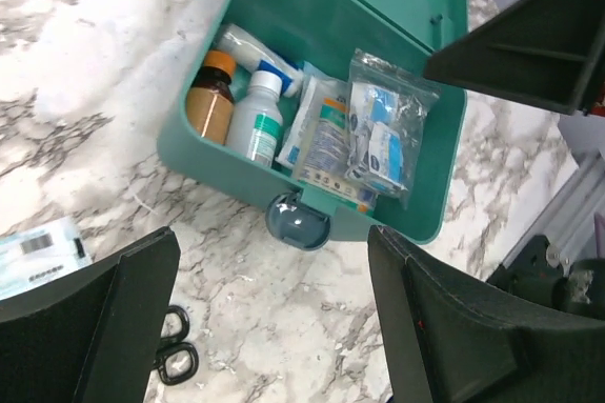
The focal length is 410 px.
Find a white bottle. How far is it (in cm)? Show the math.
Location: (257, 122)
Opposite edges: (233, 110), (282, 122)
Size in pixels = √((282 - 233)² + (122 - 110)²) = 50 px
True size ≈ 4.3 cm
Distance from the camera = focal length × true size / size in pixels = 410 × 4.3 / 50 = 35.3 cm
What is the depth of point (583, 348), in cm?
4.5
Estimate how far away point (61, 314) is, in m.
0.074
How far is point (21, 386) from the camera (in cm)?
6.3
